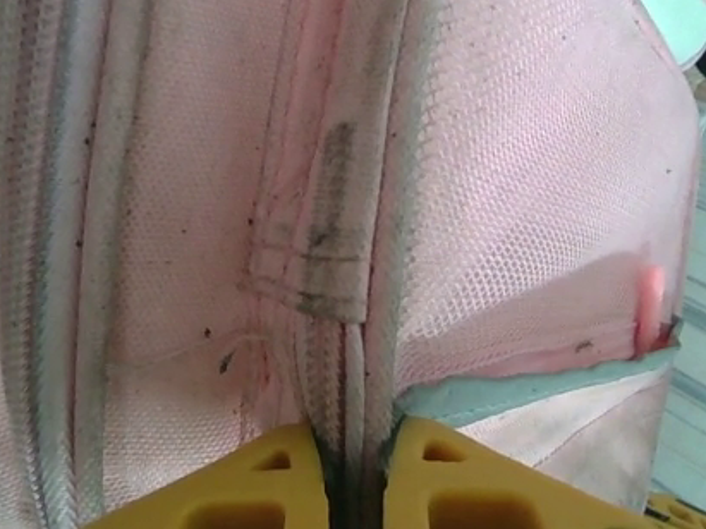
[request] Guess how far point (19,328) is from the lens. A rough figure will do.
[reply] 9 centimetres
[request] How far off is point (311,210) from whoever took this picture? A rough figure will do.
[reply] 9 centimetres
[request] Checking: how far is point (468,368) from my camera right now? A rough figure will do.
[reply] 11 centimetres
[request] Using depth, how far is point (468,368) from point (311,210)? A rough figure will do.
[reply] 4 centimetres
